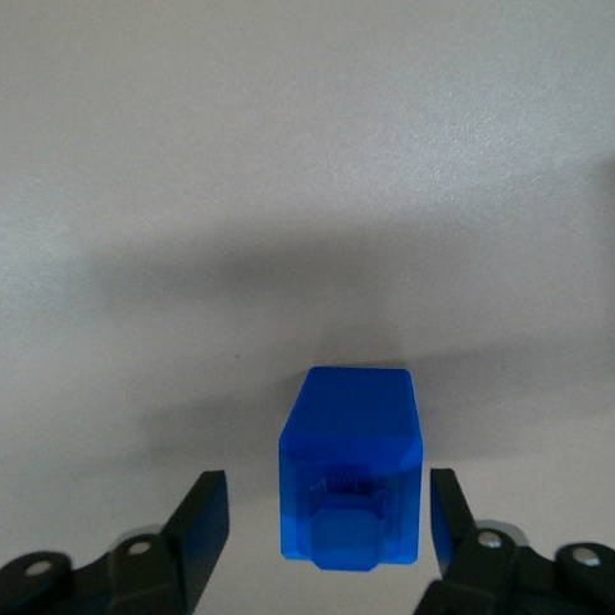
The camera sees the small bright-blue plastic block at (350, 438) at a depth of 15.2 cm.
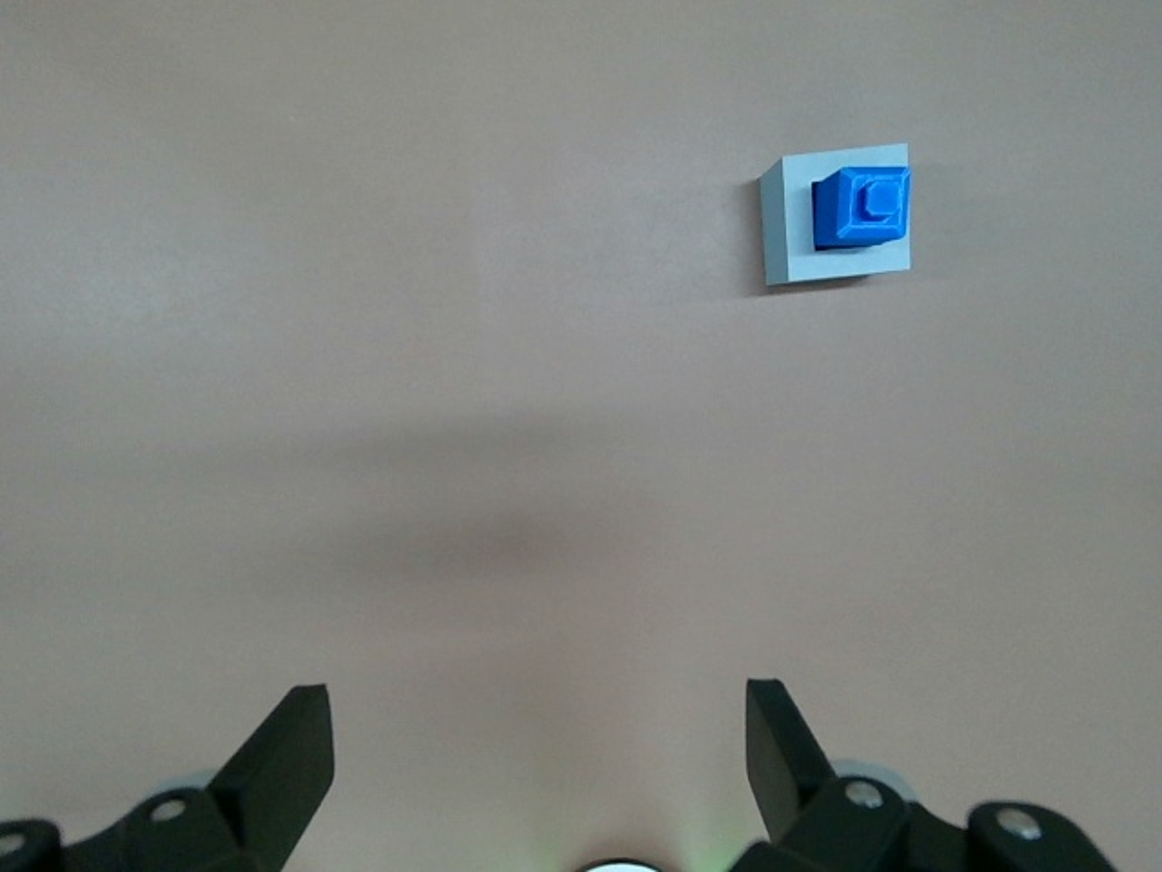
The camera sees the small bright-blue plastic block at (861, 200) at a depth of 45.8 cm.
